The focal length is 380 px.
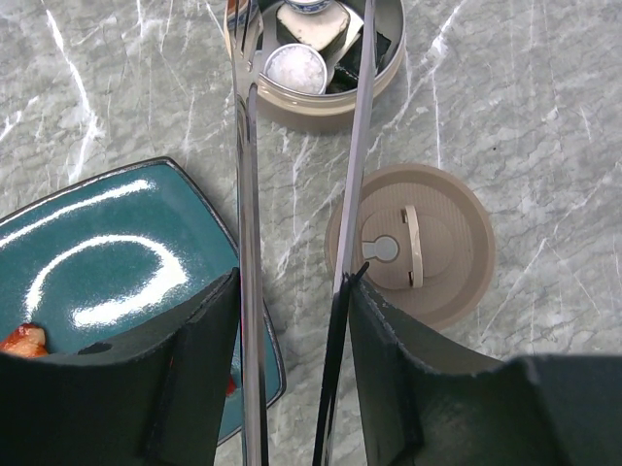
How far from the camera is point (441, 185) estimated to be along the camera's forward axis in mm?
264

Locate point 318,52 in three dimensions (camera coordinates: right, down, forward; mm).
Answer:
(6, -118, 243)

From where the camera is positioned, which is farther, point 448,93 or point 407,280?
point 448,93

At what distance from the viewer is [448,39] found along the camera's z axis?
29.6 cm

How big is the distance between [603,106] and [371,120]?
0.623 feet

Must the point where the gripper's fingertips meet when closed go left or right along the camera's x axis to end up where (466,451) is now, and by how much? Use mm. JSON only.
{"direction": "right", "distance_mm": 25}

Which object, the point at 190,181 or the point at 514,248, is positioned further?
the point at 514,248

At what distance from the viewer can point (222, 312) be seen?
0.386 feet

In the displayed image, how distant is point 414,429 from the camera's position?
0.060 meters

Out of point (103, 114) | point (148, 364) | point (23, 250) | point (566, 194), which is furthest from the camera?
point (566, 194)

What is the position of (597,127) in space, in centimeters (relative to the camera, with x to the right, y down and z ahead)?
(22.8, -8.5, 29.8)

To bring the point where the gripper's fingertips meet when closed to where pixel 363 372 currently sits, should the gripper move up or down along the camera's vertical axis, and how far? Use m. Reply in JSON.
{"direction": "down", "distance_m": 0.021}

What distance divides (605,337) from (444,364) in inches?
11.58

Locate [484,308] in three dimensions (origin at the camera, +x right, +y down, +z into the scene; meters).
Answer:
(0.126, 0.053, 0.273)

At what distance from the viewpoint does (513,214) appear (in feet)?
0.929

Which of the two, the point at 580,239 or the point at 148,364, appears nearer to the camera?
the point at 148,364

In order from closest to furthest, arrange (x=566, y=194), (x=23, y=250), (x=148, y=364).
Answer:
1. (x=148, y=364)
2. (x=23, y=250)
3. (x=566, y=194)

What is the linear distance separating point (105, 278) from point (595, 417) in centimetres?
26.1

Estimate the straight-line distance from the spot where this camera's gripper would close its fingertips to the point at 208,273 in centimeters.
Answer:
11.2

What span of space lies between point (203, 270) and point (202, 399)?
0.153 metres

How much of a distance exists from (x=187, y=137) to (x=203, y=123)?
1.5cm

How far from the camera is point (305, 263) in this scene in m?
0.266

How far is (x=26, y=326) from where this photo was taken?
23.2 centimetres

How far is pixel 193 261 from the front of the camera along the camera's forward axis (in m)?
0.244

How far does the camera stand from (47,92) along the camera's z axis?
0.870ft

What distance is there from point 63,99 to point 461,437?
31.6 centimetres

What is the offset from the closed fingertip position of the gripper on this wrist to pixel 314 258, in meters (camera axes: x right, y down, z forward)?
(0.009, -0.001, 0.118)
